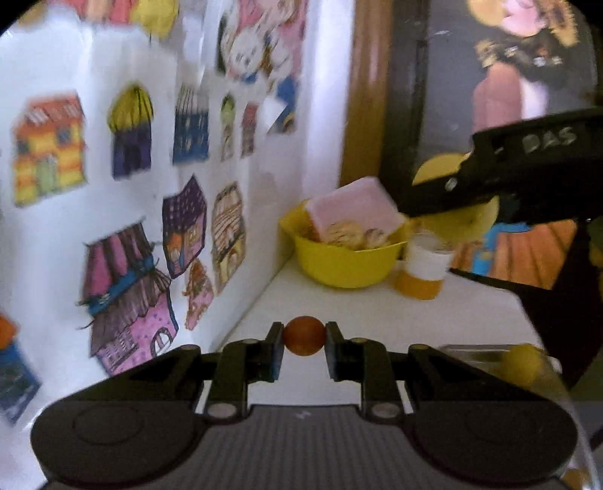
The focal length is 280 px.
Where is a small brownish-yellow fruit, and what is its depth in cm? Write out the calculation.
Position in the image: (304, 334)
Edges: (304, 316), (304, 356)
Span in pixels = 356 − 316 = 40 px
Physical span ≈ 2.1 cm
Distance = focal length × physical span ÷ span in pixels = 280 × 2.1 ÷ 40 = 14.7 cm
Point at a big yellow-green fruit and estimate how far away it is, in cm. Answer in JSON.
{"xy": [522, 361], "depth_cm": 24.9}
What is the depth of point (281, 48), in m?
0.274
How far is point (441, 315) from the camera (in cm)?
39.6
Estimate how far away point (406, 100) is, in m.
0.618
